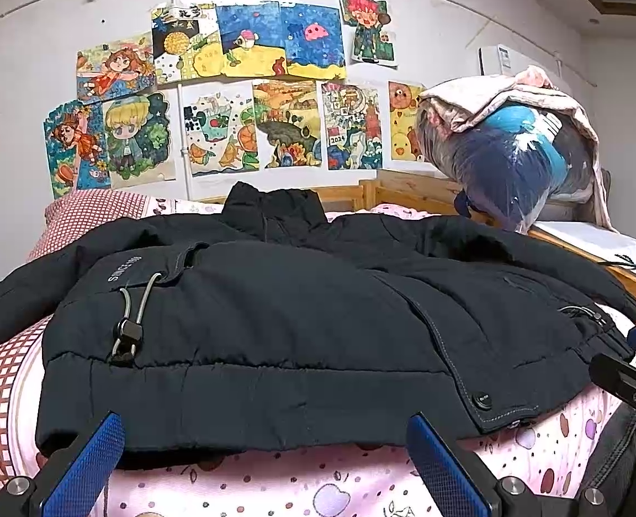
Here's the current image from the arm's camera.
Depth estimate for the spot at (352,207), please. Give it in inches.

56.7 in

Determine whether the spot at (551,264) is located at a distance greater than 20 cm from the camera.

yes

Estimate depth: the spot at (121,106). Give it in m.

1.036 m

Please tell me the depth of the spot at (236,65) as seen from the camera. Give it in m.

1.143 m

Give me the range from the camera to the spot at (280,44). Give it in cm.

117.1 cm

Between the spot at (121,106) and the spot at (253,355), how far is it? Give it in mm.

1295 mm

